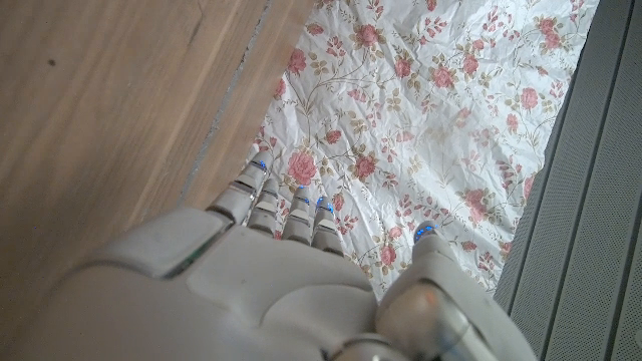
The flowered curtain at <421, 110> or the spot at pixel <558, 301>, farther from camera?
The spot at pixel <558, 301>

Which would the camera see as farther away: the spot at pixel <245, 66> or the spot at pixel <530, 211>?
The spot at pixel <530, 211>

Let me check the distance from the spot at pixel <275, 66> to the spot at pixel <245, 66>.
About 0.177 meters

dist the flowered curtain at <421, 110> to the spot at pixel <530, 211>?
About 1.210 meters

